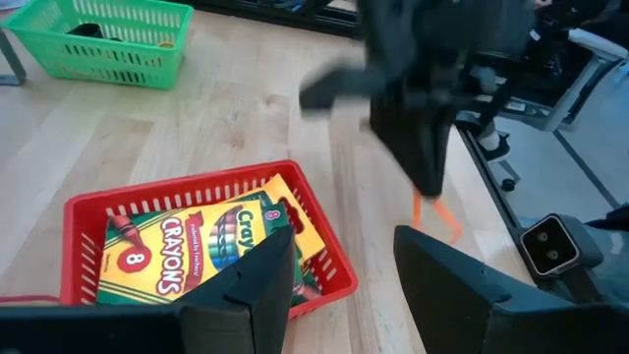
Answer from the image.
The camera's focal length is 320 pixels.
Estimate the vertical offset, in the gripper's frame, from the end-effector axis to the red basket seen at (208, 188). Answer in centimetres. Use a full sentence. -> The TCP, moving up or down in the gripper's own frame to center on the red basket seen at (208, 188), needs to go 2.9 centimetres down.
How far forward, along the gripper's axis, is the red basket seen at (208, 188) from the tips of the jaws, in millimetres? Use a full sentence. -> Moving straight along its axis, the tool tip reaches the level of the red basket seen at (208, 188) after 118 millimetres.
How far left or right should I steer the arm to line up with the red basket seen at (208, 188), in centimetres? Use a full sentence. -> The left-right offset of the red basket seen at (208, 188) with respect to the end effector is 8.9 centimetres to the left.
